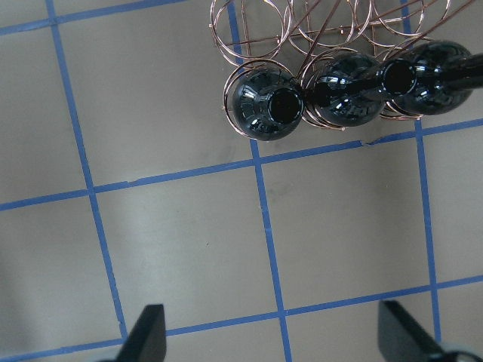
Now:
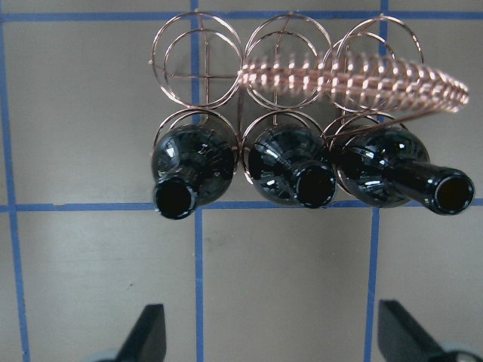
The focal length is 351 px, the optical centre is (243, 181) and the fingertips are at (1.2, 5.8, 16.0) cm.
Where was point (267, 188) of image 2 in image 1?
[336, 111]
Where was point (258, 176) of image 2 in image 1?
[327, 103]
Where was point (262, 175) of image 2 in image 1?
[331, 101]
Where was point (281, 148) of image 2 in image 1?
[344, 72]
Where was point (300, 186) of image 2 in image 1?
[387, 78]
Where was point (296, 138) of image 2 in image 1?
[354, 62]
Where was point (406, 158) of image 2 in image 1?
[456, 59]
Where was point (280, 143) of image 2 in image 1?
[341, 70]
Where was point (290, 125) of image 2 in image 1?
[343, 54]
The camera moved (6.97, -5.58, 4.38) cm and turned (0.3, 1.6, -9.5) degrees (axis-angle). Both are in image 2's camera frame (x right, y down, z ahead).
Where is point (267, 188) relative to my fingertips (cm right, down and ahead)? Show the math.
Same point in image 1: (336, 111)
Lens distortion: small
With the camera's turn undone = (336, 111) rotated by (-0.3, -1.6, 9.5) degrees = (336, 129)
Disparity in x = 336 - 267 = 69 px
Pixels from centre = 336 - 243 = 93 px
Depth = (focal length * move right - pixels from centre * move ahead) / disparity = (351 * 6.97 - 93 * 4.38) / 69 = (2446.47 - 407.34) / 69 = 2039.13 / 69 = 29.6 cm
Right of the camera = (x - centre x) * depth / focal length = (267 - 243) * 29.6 / 351 = 2.0 cm
Down from the camera = (y - centre y) * depth / focal length = (188 - 181) * 29.6 / 351 = 0.6 cm
From the fingertips = (right, down, depth) - fingertips = (2.0, 0.6, 29.6) - (1.2, 5.8, 16.0) = (0.8, -5.2, 13.6) cm
Would closing now pinch that exact spot? no
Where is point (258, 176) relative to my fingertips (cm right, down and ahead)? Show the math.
Same point in image 1: (327, 103)
Lens distortion: small
With the camera's turn undone = (327, 103) rotated by (-0.3, -1.6, 9.5) degrees = (328, 119)
Disparity in x = 328 - 258 = 70 px
Pixels from centre = 328 - 243 = 85 px
Depth = (focal length * move right - pixels from centre * move ahead) / disparity = (351 * 6.97 - 85 * 4.38) / 70 = (2446.47 - 372.3) / 70 = 2074.17 / 70 = 29.6 cm
Right of the camera = (x - centre x) * depth / focal length = (258 - 243) * 29.6 / 351 = 1.3 cm
Down from the camera = (y - centre y) * depth / focal length = (176 - 181) * 29.6 / 351 = -0.4 cm
From the fingertips = (right, down, depth) - fingertips = (1.3, -0.4, 29.6) - (1.2, 5.8, 16.0) = (0.1, -6.2, 13.6) cm
Would closing now pinch that exact spot? no
